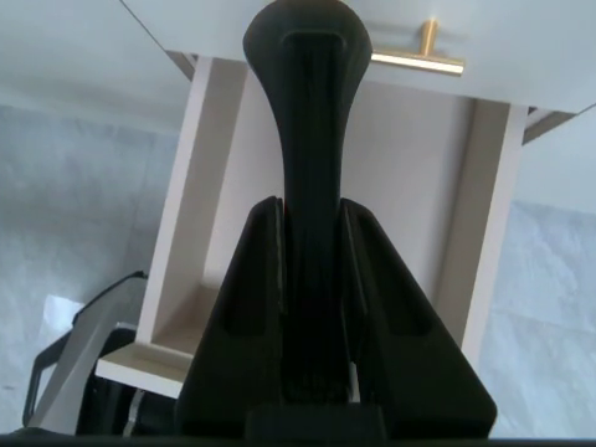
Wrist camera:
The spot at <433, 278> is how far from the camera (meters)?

0.568 m

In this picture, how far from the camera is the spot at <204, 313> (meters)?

0.557 m

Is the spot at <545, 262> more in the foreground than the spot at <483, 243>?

No

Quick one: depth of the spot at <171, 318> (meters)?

0.484 m

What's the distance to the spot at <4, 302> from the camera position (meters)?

1.025 m

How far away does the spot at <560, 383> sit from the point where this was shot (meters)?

0.900 m

